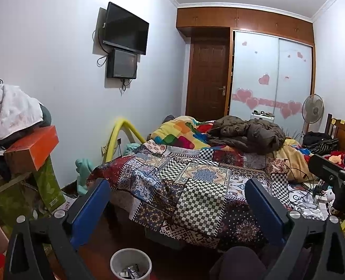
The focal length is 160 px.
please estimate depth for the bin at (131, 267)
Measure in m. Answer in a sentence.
The bin at (131, 267) is at a depth of 0.633 m.
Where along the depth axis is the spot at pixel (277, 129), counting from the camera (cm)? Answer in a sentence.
The camera sees the spot at pixel (277, 129) at a depth of 105.2 cm.
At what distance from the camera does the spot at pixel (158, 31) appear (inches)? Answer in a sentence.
Seen from the camera, the spot at pixel (158, 31) lies at a depth of 78.3 in.
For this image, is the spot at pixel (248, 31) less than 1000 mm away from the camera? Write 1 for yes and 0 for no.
0
